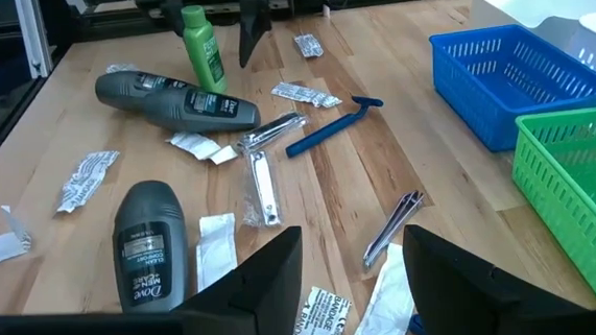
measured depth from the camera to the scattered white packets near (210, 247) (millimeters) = 244
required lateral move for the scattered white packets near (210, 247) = left
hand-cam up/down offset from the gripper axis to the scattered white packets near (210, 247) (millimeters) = down 77
